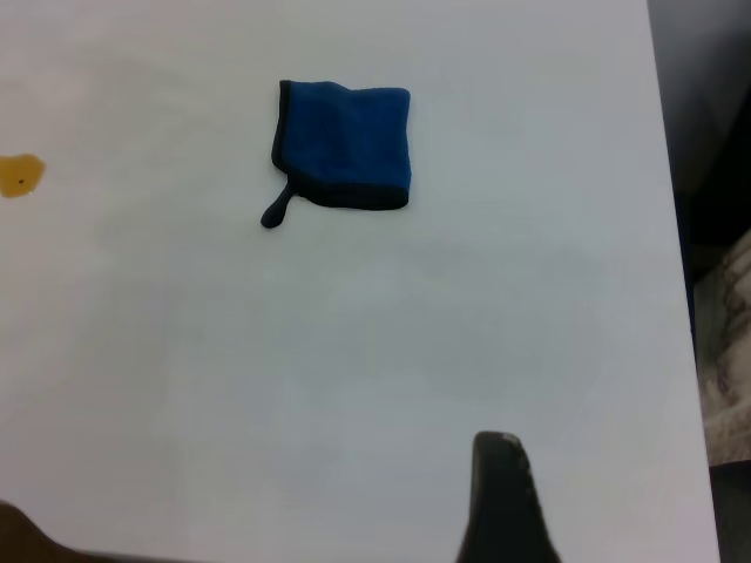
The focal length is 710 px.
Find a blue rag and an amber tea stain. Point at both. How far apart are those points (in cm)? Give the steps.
Blue rag: pixel (346, 144), depth ≈ 57.9 cm
Amber tea stain: pixel (20, 175), depth ≈ 58.1 cm
Difference in the image plane ≈ 26.4 cm
Depth difference = 58.1 - 57.9 = 0.2 cm
Total distance = √(difference in the image plane² + depth difference²) = √(26.4² + 0.2²) = 26.4 cm
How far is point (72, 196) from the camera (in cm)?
57.1
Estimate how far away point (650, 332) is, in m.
0.51
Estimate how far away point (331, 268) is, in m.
0.54
